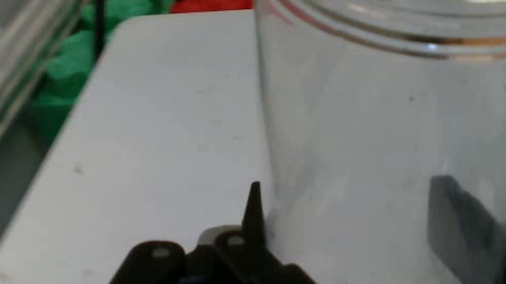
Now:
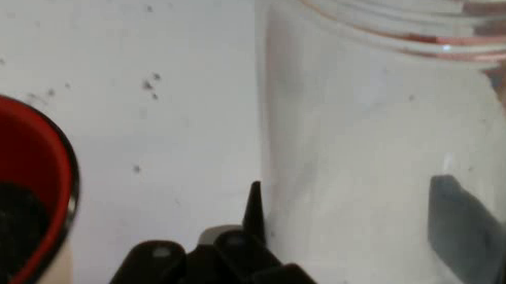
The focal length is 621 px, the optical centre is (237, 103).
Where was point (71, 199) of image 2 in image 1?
out of view
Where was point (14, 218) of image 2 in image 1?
out of view
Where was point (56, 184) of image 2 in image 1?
out of view
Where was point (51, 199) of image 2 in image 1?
out of view
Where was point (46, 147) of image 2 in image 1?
out of view
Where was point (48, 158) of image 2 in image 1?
out of view
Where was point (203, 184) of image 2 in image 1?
out of view
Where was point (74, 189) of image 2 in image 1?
out of view
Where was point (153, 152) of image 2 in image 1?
out of view
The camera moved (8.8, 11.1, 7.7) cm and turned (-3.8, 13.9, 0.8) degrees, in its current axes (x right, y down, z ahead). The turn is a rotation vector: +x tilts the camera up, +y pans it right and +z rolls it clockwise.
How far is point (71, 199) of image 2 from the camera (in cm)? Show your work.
Same point in image 1: out of view, so can't triangulate
Estimated depth ≈ 26.5 cm
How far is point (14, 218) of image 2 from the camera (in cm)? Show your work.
Same point in image 1: out of view, so can't triangulate
Estimated depth ≈ 31.1 cm
